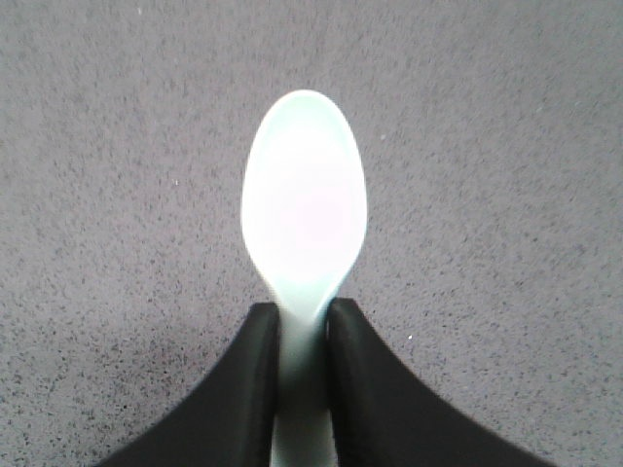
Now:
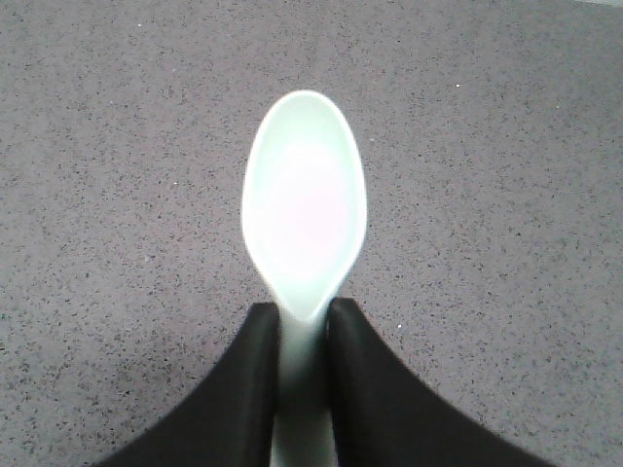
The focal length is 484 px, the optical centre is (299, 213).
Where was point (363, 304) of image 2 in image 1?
[372, 313]
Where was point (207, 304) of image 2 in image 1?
[209, 312]
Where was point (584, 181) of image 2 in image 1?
[604, 183]
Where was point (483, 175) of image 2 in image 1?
[498, 176]
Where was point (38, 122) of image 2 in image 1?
[32, 115]
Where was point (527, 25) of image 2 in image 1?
[545, 16]
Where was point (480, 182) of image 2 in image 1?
[495, 183]
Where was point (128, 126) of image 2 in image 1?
[126, 121]
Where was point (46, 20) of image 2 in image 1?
[41, 6]
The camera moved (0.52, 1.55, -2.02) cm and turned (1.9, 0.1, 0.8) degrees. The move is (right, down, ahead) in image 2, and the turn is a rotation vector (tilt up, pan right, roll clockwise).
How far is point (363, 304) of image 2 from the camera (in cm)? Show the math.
Match in image 1: (372, 313)
Lens distortion: small
With the camera's turn undone = (372, 313) rotated by (-1.9, -0.1, -0.8) degrees = (373, 329)
Parallax in y = 329 − 304 = 25 px
Pixels from centre = 329 − 213 = 116 px
Depth = (focal length × move down − pixels from centre × move ahead) ÷ parallax = (484 × 1.55 − 116 × (-2.02)) ÷ 25 = (750.2 − (-234.32)) ÷ 25 = 984.52 ÷ 25 = 39.4 cm
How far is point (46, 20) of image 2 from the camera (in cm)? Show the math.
Match in image 1: (41, 6)
Lens distortion: small
With the camera's turn undone = (41, 6) rotated by (-1.9, -0.1, -0.8) degrees = (41, 28)
Parallax in y = 28 − 20 = 8 px, too small to triangulate
Estimated depth ≈ 50.6 cm
